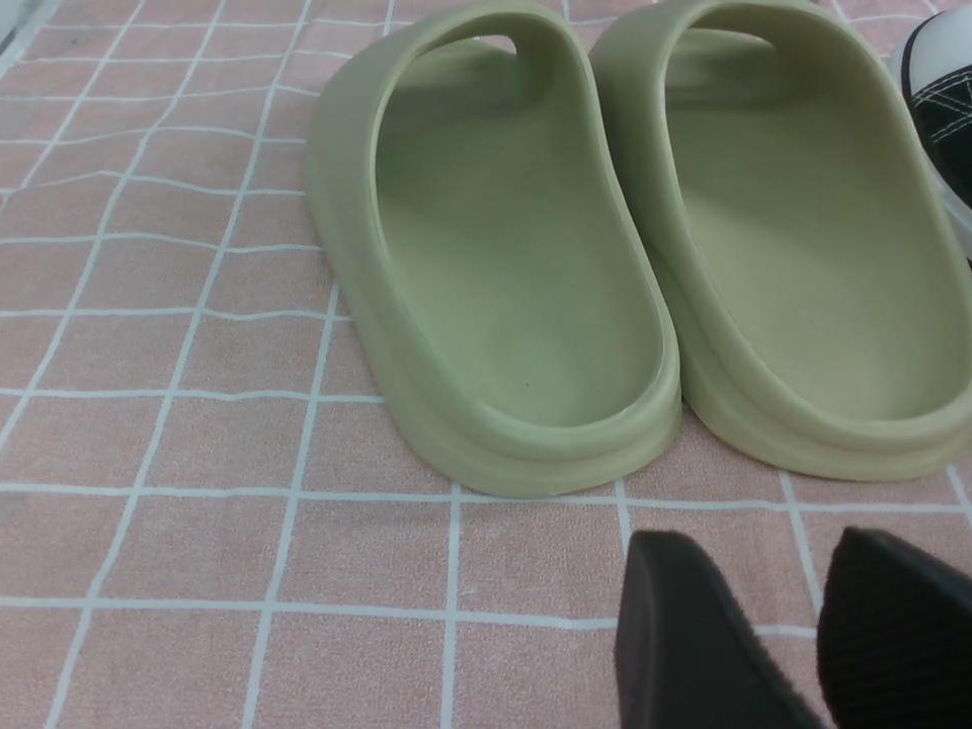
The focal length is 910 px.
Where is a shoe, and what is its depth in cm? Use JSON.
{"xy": [772, 160], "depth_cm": 36.2}
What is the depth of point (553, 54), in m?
0.320
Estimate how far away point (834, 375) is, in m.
0.319
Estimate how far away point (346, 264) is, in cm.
31.4
